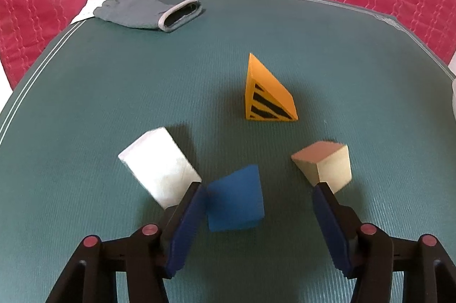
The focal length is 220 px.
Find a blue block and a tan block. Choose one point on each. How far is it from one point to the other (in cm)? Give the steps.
Blue block: pixel (234, 197), depth ≈ 11.0 cm
Tan block: pixel (323, 162), depth ≈ 12.7 cm
Offset across the image ≈ 5.4 cm
Depth offset = 12.7 − 11.0 = 1.7 cm
Distance = √(offset across the image² + depth offset²) = √(5.4² + 1.7²) = 5.7 cm
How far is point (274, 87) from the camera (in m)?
0.162
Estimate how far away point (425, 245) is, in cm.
5.8
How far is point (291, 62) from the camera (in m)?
0.229
